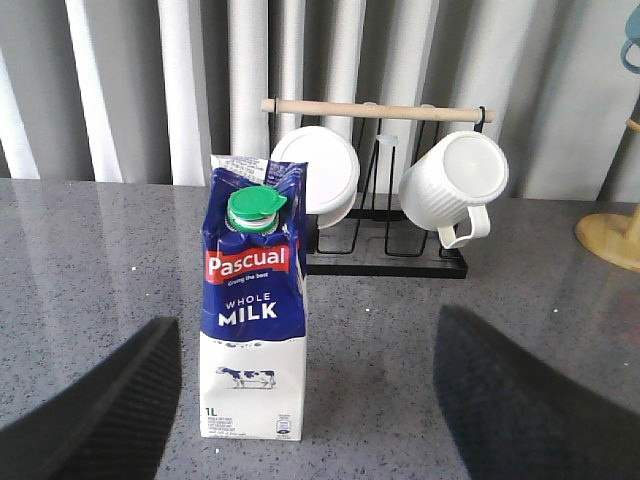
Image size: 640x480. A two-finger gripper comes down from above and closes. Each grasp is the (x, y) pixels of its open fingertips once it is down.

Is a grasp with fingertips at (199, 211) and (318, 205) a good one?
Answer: Yes

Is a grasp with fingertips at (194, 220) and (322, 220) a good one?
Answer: Yes

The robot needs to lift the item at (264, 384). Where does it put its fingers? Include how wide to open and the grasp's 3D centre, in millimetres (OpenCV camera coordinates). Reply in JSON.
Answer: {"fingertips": [[192, 231], [324, 232]], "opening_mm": 82, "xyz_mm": [-39, 9, 308]}

